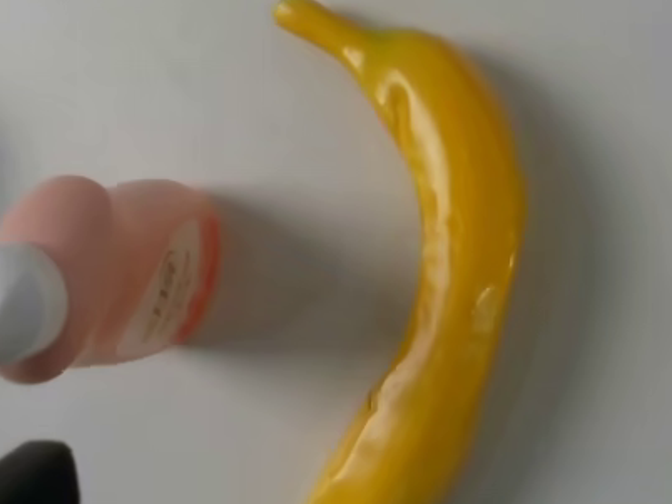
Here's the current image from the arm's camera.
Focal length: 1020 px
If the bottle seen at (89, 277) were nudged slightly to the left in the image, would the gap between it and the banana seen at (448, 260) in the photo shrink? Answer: no
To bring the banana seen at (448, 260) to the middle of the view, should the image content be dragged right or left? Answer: left
